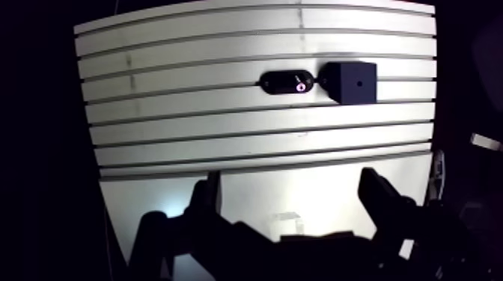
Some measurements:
The real-world length of the black oval holder @ (x=280, y=81) comes to approximately 116mm.
As for the worktop @ (x=224, y=135) and the dark blue block @ (x=346, y=90), the farther away is the worktop.
Edge to edge, the black oval holder @ (x=280, y=81) spans 46mm.
In camera coordinates, the black oval holder @ (x=280, y=81) has a depth of 531mm.
